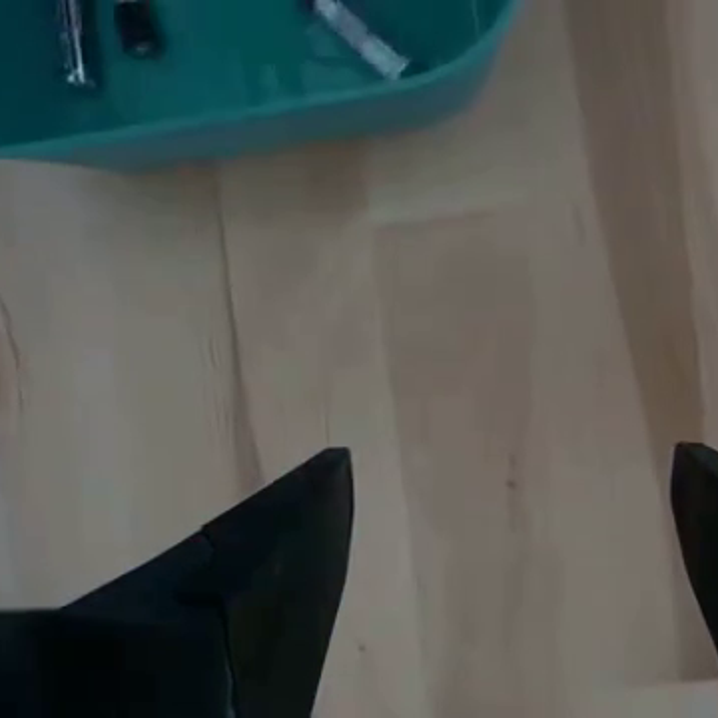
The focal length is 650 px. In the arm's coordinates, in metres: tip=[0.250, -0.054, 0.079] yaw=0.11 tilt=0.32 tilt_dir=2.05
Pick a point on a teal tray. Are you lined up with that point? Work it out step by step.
Teal tray: pixel (194, 90)
Going straight down, the gripper lands at: (508, 406)
Error right in the picture: about -0.096 m
Error up in the picture: about 0.096 m
Picture right, in the arm's axes = (cos(yaw), sin(yaw)) = (cos(0.11), sin(0.11)) = (0.994, 0.110)
Picture up, in the arm's axes = (-sin(yaw), cos(yaw)) = (-0.110, 0.994)
Move = error right * picture right + error up * picture up = -0.096 * (0.994, 0.110) + 0.096 * (-0.110, 0.994) = (-0.106, 0.085) m
New position = tip + move = (0.250, -0.054) + (-0.106, 0.085) = (0.144, 0.031) m
Length of the move = sqrt((-0.106)^2 + 0.085^2) = 0.136 m
Lined up (within 0.02 m)? 0.136 >= 0.02, so no
